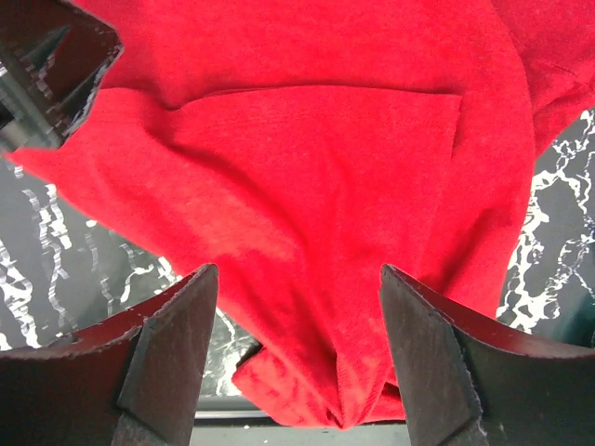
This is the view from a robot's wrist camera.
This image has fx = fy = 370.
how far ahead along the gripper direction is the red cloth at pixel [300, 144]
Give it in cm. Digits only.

13.7

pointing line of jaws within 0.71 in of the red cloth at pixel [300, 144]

no

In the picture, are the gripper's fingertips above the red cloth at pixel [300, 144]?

no

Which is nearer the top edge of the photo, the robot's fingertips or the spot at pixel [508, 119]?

the spot at pixel [508, 119]

